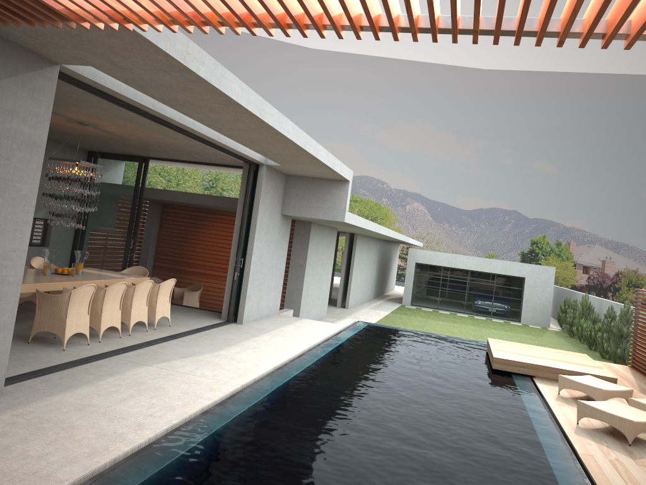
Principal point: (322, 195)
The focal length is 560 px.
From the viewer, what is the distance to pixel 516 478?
5.00 metres

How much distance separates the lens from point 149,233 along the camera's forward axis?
54.2 ft

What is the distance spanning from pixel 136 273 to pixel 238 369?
14.8ft

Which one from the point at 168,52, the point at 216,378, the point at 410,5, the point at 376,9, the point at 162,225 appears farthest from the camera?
the point at 162,225

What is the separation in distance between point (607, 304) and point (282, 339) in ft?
48.9

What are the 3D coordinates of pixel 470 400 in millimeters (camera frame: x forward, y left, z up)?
(7559, -1997, -2777)

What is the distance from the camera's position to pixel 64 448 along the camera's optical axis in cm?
435

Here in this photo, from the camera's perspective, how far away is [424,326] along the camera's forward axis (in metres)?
19.6

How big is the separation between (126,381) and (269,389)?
1670mm

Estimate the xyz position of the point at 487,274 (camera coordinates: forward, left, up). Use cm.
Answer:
(2664, -788, -376)

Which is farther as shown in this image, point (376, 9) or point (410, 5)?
point (376, 9)

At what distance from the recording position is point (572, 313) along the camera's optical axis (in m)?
22.8

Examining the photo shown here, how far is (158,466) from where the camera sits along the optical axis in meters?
4.28

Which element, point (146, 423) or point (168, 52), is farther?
point (146, 423)

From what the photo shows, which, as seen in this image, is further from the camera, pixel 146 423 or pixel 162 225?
pixel 162 225

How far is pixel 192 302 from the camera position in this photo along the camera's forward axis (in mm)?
14578

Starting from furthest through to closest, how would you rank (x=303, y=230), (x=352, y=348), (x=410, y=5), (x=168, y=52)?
1. (x=303, y=230)
2. (x=352, y=348)
3. (x=168, y=52)
4. (x=410, y=5)

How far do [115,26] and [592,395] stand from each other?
8.02 m

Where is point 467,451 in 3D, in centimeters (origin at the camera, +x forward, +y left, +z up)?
(552, -143, -253)

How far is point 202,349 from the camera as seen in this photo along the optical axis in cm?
847

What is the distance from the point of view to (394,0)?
116 inches

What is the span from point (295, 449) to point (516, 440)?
2.64 meters

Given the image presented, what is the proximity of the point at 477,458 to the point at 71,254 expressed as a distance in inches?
427
